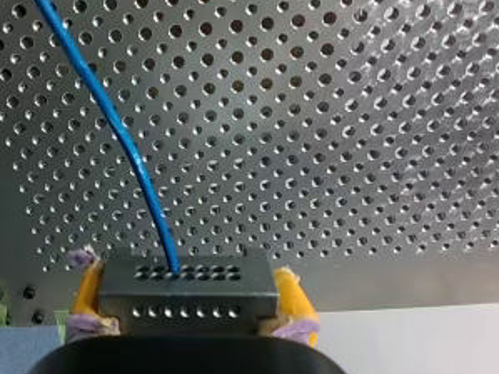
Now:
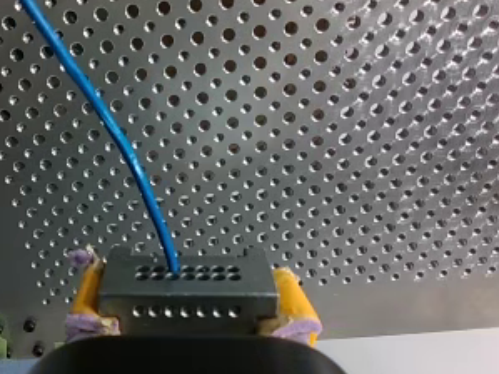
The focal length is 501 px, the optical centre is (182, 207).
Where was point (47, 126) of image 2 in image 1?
[49, 86]
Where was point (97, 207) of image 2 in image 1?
[99, 173]
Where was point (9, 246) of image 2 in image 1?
[9, 210]
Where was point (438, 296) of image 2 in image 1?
[439, 269]
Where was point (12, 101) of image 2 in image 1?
[14, 59]
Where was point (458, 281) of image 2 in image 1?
[460, 254]
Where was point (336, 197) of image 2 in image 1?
[340, 166]
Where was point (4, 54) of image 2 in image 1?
[6, 10]
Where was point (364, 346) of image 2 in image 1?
[364, 319]
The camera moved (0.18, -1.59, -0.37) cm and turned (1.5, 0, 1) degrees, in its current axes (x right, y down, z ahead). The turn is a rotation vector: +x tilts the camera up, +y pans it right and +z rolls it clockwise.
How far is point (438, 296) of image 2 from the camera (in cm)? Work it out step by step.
In image 1: (439, 269)
Lens distortion: small
Corrected for the turn = (439, 269) rotated by (-1.5, 0, -1) degrees = (441, 278)
Disparity in y = 278 - 296 = -18 px
Pixels from centre = 278 - 207 = 71 px
Depth = (focal length × move down - pixels from centre × move ahead) / disparity = (501 × (-1.59) - 71 × (-0.37)) / (-18) = (-796.59 - (-26.27)) / (-18) = -770.32 / (-18) = 42.8 cm
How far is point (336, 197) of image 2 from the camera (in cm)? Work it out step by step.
In image 1: (340, 166)
Lens distortion: small
Corrected for the turn = (340, 166) rotated by (-1.5, 0, -1) degrees = (339, 176)
Disparity in y = 176 - 197 = -21 px
Pixels from centre = 176 - 207 = -31 px
Depth = (focal length × move down - pixels from centre × move ahead) / disparity = (501 × (-1.59) - (-31) × (-0.37)) / (-21) = (-796.59 - 11.47) / (-21) = -808.06 / (-21) = 38.5 cm
